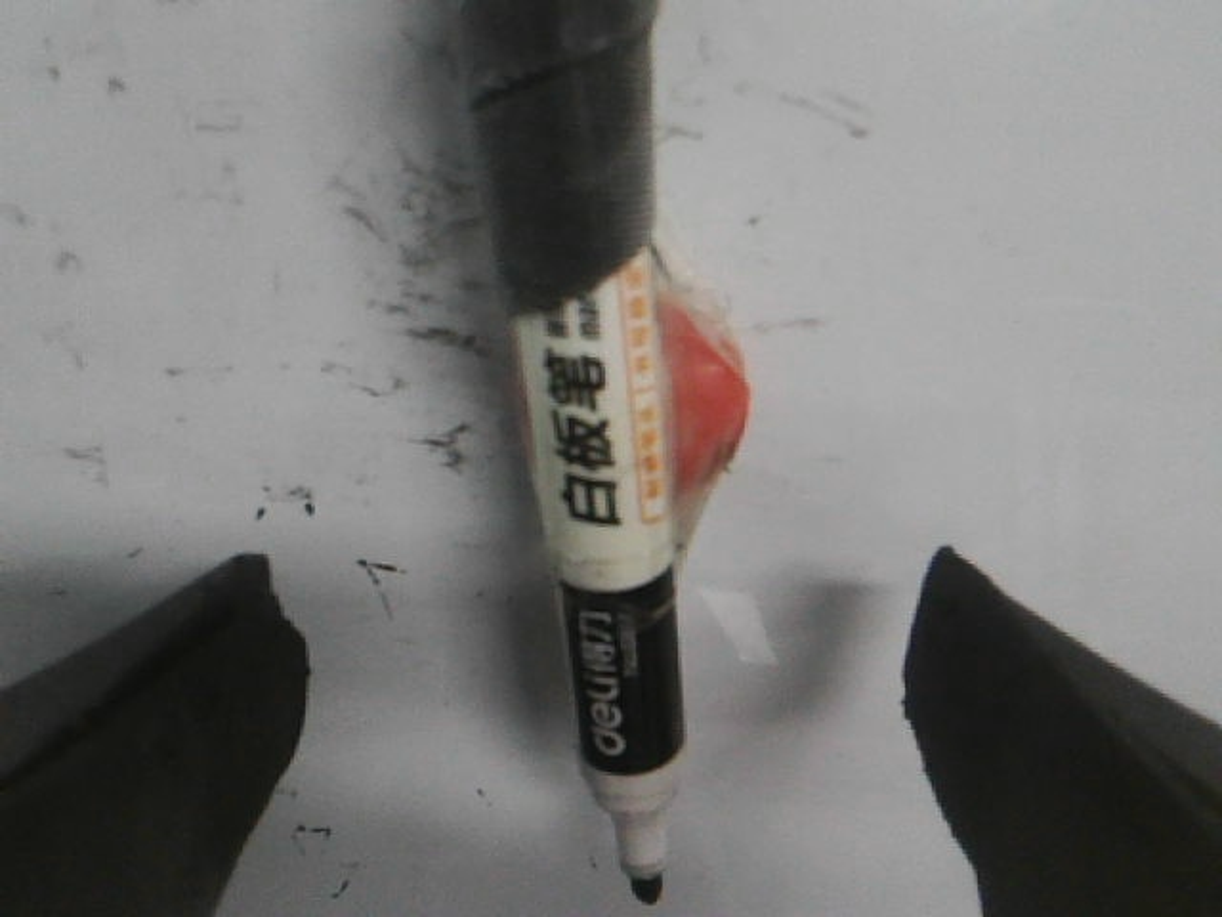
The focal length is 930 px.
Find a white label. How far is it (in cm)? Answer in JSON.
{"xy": [592, 352], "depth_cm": 9.7}
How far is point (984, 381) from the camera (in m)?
0.127
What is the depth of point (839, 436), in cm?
13.0
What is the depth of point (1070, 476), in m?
0.132
